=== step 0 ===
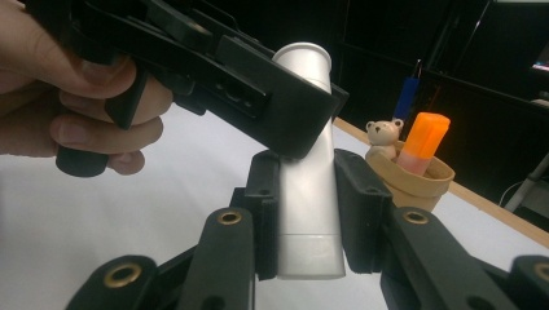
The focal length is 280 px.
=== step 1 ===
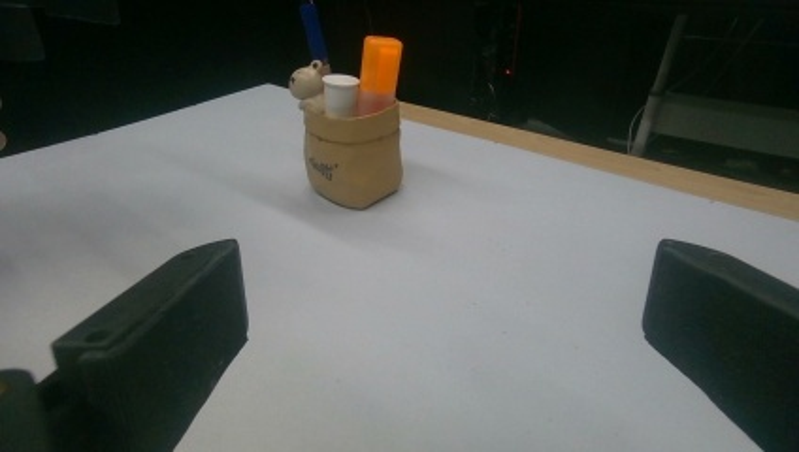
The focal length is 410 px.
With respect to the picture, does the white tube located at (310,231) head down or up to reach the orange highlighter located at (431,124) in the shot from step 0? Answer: up
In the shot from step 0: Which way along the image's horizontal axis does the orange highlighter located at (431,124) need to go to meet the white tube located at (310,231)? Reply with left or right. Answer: left
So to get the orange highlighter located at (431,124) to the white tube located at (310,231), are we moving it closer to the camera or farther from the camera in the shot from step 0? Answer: closer
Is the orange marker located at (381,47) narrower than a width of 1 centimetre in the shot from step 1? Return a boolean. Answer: false
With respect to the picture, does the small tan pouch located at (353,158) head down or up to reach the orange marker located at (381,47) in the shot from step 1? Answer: up
